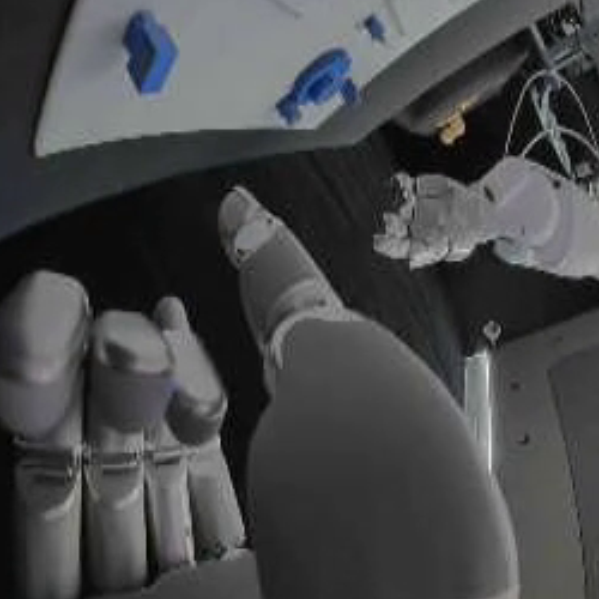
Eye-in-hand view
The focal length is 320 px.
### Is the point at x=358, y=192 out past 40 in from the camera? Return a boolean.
True

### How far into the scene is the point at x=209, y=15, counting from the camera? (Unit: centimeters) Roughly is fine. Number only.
15

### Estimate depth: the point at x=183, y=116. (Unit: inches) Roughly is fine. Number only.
9

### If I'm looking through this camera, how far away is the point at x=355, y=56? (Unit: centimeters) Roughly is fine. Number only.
31

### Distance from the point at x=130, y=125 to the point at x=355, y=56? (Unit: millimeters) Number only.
239

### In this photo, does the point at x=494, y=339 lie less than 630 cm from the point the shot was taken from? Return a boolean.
True

